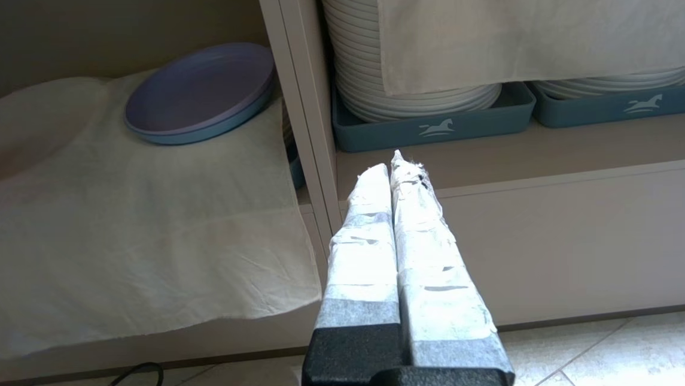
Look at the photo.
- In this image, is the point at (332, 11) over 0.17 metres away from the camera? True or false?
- True
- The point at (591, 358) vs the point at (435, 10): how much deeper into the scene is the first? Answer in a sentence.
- Depth difference is 0.238 metres.
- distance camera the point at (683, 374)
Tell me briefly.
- Roughly 0.583 metres from the viewpoint.
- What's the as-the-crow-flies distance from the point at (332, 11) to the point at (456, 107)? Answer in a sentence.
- They're about 0.183 metres apart.
